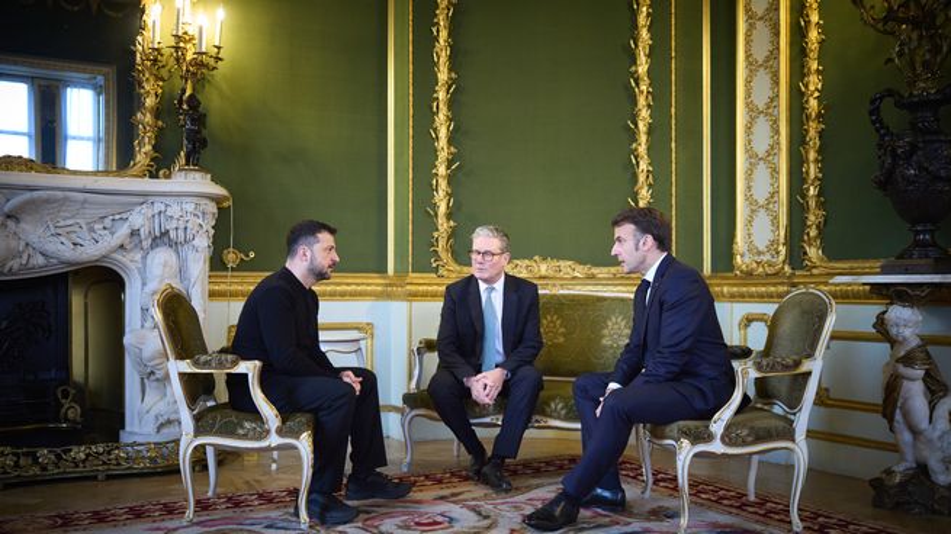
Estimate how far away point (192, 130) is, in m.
5.11
